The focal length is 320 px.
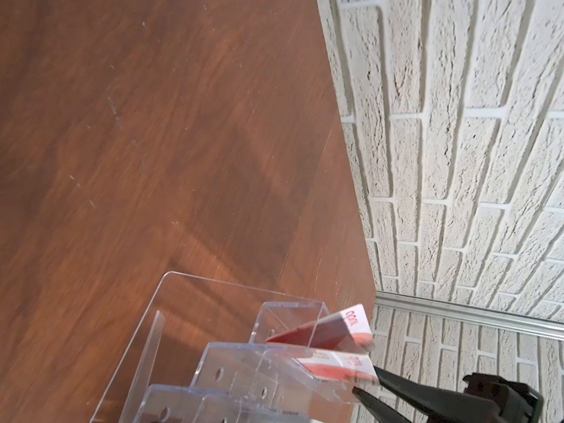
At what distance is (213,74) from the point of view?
0.728ft

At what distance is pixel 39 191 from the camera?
0.454 ft

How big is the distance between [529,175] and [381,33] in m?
0.28

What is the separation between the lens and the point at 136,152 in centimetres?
17.5

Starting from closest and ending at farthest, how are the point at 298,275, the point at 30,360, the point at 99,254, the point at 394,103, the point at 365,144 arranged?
1. the point at 30,360
2. the point at 99,254
3. the point at 298,275
4. the point at 394,103
5. the point at 365,144

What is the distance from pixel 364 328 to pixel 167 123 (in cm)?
15.1

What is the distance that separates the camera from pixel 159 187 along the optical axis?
18.8cm

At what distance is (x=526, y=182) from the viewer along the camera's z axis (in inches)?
17.06

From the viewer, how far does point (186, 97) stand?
7.97 inches

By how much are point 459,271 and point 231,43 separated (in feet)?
2.20

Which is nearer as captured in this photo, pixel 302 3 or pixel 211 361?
pixel 211 361

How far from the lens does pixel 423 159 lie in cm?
47.1

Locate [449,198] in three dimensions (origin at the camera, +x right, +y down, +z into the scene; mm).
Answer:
(288, -19, 517)

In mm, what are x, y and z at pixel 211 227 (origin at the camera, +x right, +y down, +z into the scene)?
(-47, 12, 228)

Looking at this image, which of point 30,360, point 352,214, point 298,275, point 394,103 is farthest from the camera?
point 352,214

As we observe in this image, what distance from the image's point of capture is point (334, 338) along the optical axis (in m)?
0.16

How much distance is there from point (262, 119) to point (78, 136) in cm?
14.9

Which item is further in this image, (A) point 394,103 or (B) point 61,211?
(A) point 394,103

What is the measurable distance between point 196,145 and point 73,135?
7.1 centimetres

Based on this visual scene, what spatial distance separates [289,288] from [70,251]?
23.0 centimetres

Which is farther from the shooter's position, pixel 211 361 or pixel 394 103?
pixel 394 103

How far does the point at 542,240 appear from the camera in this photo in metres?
0.51

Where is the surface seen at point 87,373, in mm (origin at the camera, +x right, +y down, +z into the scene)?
(-90, 72, 156)
